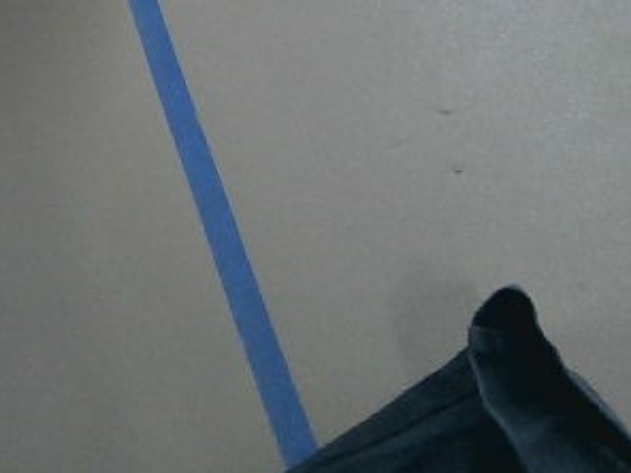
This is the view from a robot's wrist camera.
(1) Does the gap between the lens and the surface at [137, 395] exceed 0.4 metres?
Solution: Nope
(2) Checking: how far is the surface at [216, 205] from my camera right now?
Solution: About 0.312 metres
(3) In this picture, how far from the camera is the surface at [103, 94]?
Solution: About 0.338 metres
(4) Give the depth of the surface at [389, 216] relative to the camera.
Solution: About 0.298 metres
(5) Work out how far the surface at [403, 26] is from the camera's viewpoint.
Solution: About 0.323 metres
(6) Along the viewing direction, how far away is the surface at [273, 271]?
Solution: About 0.299 metres
(7) Depth of the surface at [77, 422] from the viewer?
Solution: About 0.295 metres
(8) Straight-line distance, the surface at [389, 216] to the surface at [137, 395]?
Solution: About 0.090 metres
